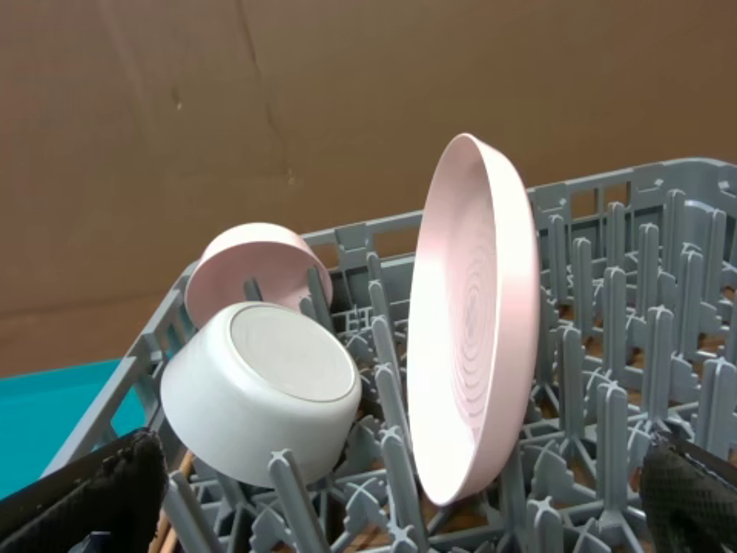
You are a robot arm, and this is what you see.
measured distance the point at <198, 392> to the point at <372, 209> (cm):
39.7
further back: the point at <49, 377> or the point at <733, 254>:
point at <49, 377>
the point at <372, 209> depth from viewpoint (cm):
62.4
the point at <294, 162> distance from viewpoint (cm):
60.5
